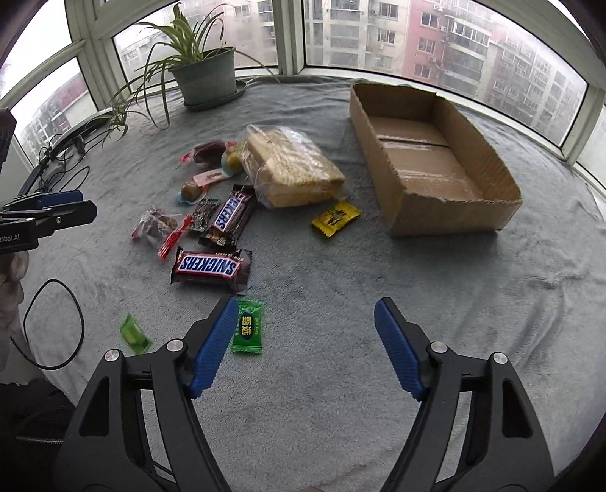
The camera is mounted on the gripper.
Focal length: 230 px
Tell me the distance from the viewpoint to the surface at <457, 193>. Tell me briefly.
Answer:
The range from the camera to the surface at <457, 193> is 24.1cm.
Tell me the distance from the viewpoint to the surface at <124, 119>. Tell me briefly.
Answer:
The range from the camera to the surface at <124, 119> is 37.8cm.
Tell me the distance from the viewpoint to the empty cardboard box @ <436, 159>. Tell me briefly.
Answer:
The range from the camera to the empty cardboard box @ <436, 159> is 28.2cm.
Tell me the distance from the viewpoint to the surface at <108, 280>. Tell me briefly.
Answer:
The range from the camera to the surface at <108, 280> is 20.3cm.
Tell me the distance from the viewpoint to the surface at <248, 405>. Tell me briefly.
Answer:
The range from the camera to the surface at <248, 405> is 14.2cm.
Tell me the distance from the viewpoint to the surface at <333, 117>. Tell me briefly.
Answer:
The range from the camera to the surface at <333, 117> is 35.0cm.
